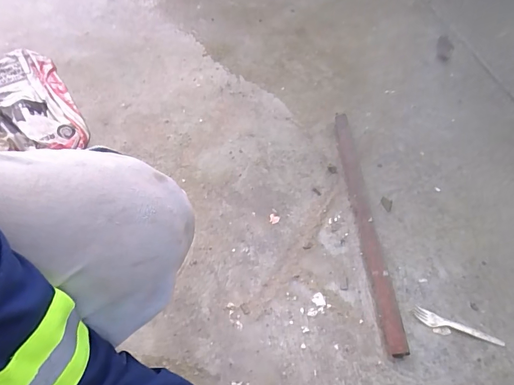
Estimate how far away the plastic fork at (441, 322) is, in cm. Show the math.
Endpoints: (412, 309), (504, 346)
Physical size ≈ 16.6 cm
Size in pixels = √((504 - 412)² + (346 - 309)²) = 99 px
Focal length ≈ 370 px
Distance from the camera = focal length × physical size / size in pixels = 370 × 16.6 / 99 = 62.0 cm
